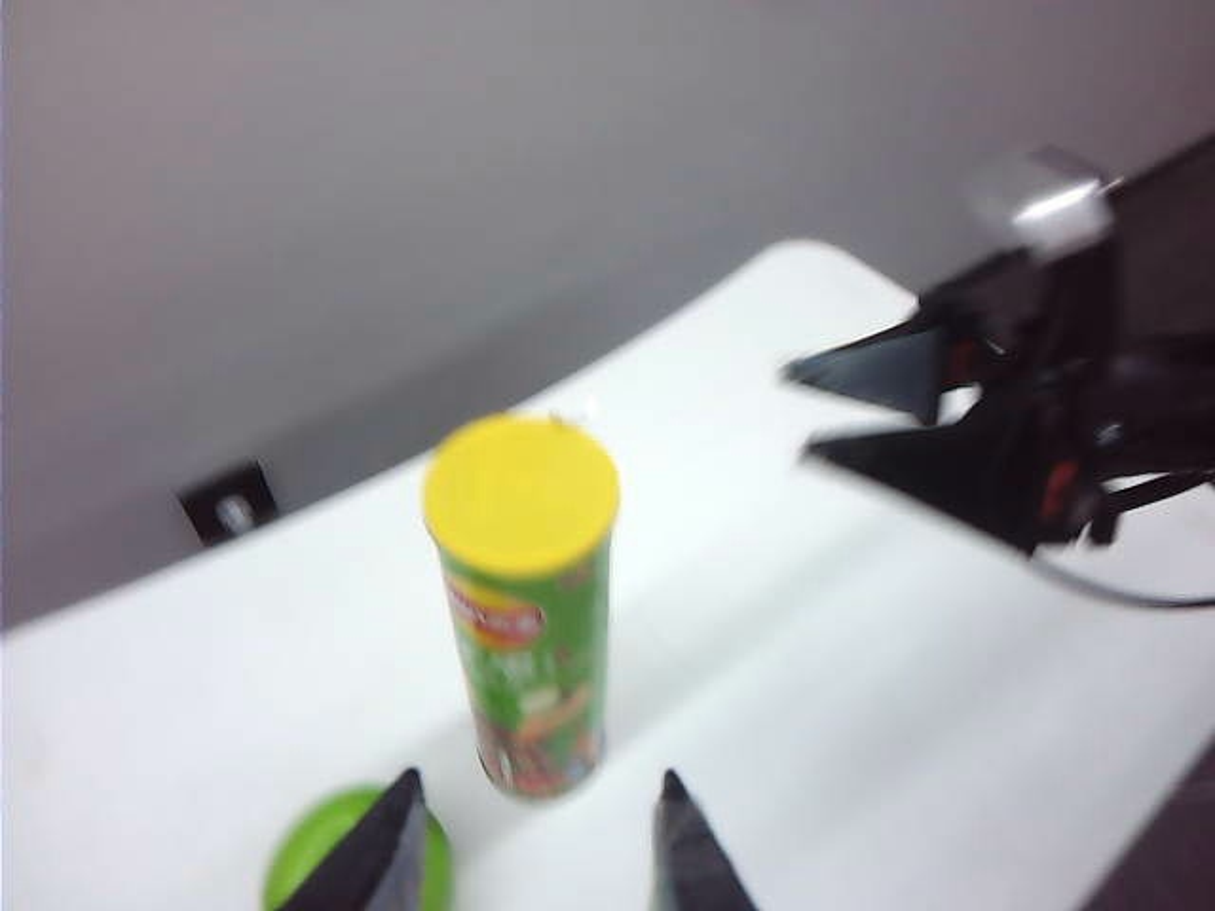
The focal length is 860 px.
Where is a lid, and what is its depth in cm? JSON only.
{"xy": [521, 498], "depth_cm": 31.2}
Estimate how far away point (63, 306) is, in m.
0.722
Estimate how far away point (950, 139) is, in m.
1.431
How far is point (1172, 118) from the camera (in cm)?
196.6
